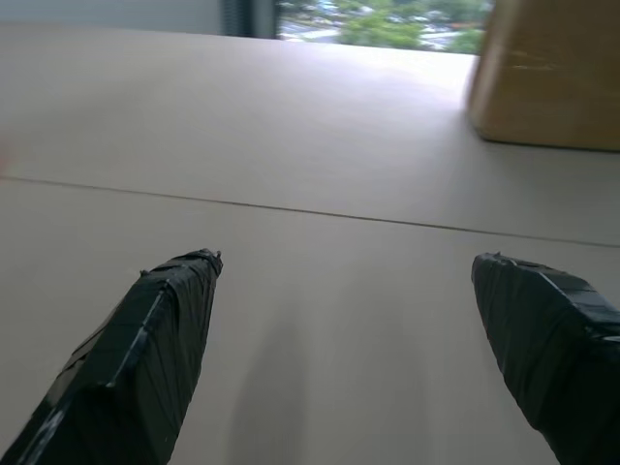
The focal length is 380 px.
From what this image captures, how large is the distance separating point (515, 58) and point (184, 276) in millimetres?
253

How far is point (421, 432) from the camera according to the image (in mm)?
116

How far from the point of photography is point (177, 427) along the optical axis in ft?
0.236

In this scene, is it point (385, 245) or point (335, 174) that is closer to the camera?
point (385, 245)

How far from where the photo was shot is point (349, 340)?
147mm

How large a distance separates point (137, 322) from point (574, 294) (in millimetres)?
77

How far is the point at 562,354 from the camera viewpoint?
65 mm

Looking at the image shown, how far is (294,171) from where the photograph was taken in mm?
251

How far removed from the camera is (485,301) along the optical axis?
0.094 meters

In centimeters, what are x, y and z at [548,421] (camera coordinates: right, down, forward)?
(4.4, 3.4, 6.9)

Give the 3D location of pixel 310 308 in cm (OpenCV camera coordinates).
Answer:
(0.2, 3.2, 15.9)

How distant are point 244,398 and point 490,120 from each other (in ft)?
0.794

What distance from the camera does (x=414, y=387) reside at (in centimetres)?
13.0

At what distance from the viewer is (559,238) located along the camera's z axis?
20.4cm

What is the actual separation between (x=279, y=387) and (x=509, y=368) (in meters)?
0.077

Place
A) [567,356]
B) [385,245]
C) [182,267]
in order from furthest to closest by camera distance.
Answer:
[385,245], [182,267], [567,356]

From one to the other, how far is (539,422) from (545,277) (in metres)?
0.027

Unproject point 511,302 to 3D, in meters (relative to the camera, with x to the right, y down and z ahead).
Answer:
(0.044, 0.015, 0.082)

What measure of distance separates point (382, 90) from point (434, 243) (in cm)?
24.3

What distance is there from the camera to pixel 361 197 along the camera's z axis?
0.231 meters

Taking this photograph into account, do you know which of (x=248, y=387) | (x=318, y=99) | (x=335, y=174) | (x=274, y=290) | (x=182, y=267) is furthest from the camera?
(x=318, y=99)

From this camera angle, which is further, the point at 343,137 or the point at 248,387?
the point at 343,137

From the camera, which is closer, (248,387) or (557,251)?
(248,387)
